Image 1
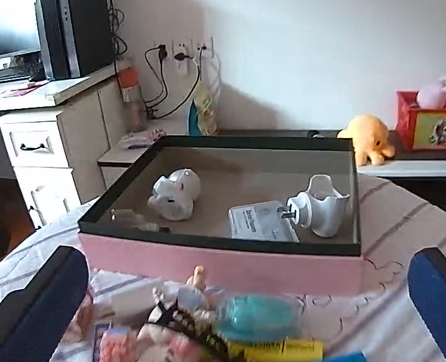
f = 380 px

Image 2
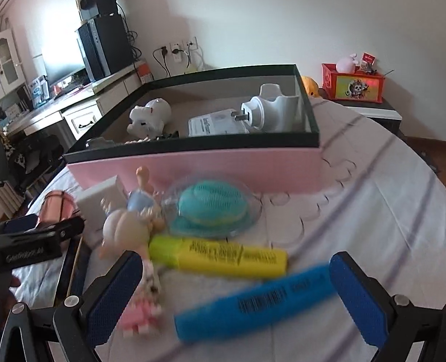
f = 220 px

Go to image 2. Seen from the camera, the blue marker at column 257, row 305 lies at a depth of 11.2 cm.
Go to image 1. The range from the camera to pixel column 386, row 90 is 138.3 cm.
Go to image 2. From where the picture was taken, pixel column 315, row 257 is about 13.9 cm away.
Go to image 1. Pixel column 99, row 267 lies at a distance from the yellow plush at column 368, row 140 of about 103.1 cm.
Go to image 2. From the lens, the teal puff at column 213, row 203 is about 16.5 cm away.
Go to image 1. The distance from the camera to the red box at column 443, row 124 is 118.2 cm.
